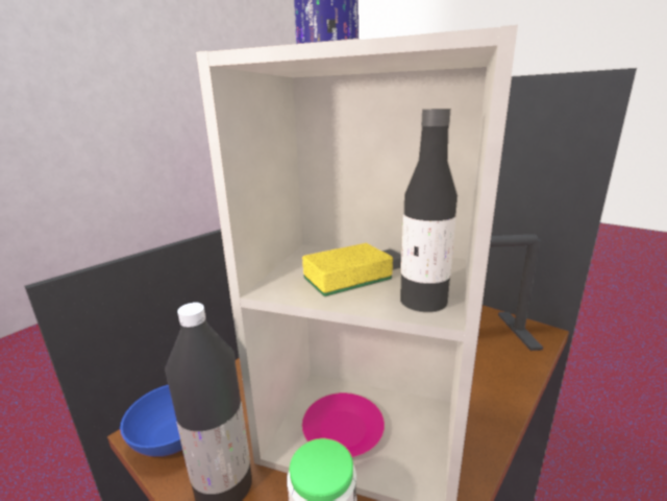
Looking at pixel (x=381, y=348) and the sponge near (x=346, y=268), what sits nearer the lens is the sponge near (x=346, y=268).
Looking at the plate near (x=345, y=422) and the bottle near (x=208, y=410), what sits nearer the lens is the bottle.
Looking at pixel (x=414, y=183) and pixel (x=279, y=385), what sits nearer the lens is pixel (x=414, y=183).
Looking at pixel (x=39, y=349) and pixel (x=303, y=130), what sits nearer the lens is pixel (x=303, y=130).
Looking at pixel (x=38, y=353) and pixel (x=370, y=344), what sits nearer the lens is pixel (x=370, y=344).
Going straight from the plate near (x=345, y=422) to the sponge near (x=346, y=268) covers 32.9 cm.
